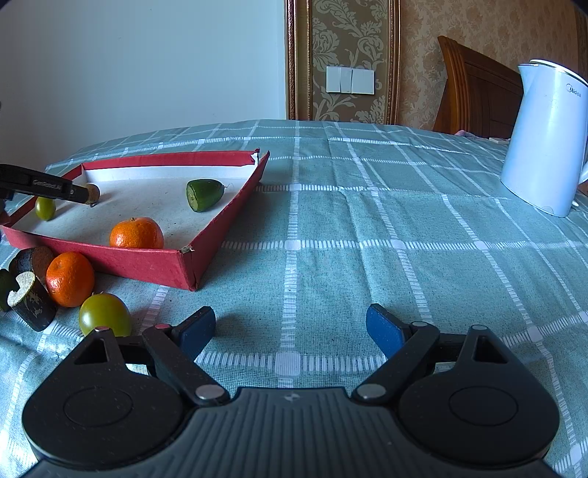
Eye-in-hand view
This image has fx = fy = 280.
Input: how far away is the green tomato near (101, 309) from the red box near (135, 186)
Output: ~24.4 cm.
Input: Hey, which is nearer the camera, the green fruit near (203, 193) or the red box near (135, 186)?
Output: The green fruit.
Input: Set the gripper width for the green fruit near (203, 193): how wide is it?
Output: ~3.5 cm.
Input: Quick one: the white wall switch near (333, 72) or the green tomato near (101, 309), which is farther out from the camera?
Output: The white wall switch.
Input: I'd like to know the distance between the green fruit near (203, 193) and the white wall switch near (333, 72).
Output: ~73.2 cm.
